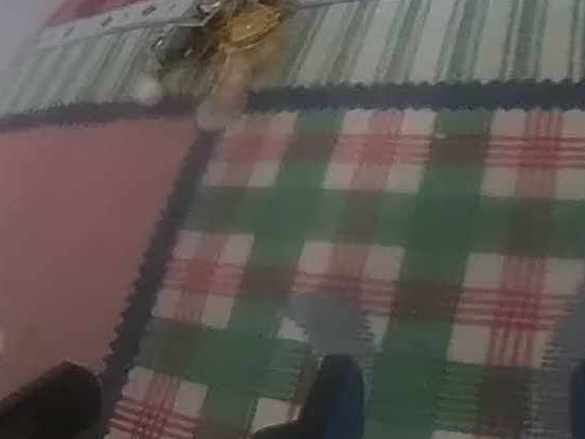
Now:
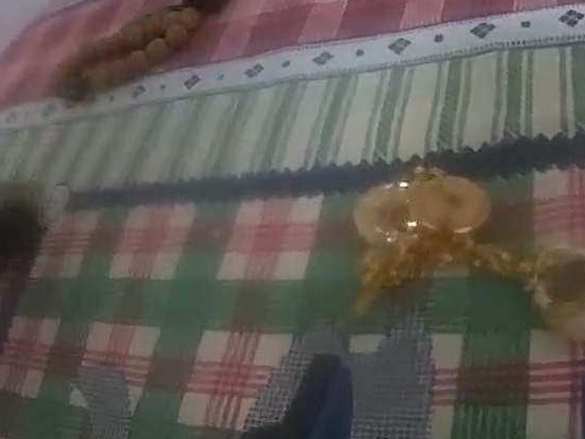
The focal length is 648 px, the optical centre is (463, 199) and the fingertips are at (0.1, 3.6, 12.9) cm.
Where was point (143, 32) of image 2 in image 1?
out of view
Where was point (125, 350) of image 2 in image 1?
[357, 272]
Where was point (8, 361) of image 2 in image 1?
[178, 285]
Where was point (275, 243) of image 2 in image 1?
[548, 159]
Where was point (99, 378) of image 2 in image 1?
[321, 306]
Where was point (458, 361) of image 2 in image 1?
out of view
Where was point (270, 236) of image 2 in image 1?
[541, 150]
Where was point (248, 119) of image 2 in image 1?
[484, 23]
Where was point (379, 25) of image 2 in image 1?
out of view
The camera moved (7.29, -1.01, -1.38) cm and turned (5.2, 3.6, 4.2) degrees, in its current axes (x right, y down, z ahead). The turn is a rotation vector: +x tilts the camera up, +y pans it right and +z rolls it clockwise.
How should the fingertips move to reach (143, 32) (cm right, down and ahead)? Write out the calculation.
Match in image 1: out of view, so can't triangulate
Estimated depth ~ 29.2 cm
Right of the camera ~ -16.2 cm
Down from the camera ~ -8.5 cm
From the fingertips = (right, down, depth) - fingertips = (-16.2, -8.5, 29.2) - (0.1, 3.6, 12.9) = (-16.3, -12.1, 16.3) cm
If I closed now, would that point be between the fingertips? no
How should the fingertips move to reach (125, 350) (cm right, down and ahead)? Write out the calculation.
Match in image 1: (357, 272)
Lens distortion: too large to triangulate
Estimated depth ~ 18.8 cm
Right of the camera ~ -11.1 cm
Down from the camera ~ 4.9 cm
From the fingertips = (right, down, depth) - fingertips = (-11.1, 4.9, 18.8) - (0.1, 3.6, 12.9) = (-11.2, 1.3, 5.9) cm
If I closed now, would that point be between the fingertips? no
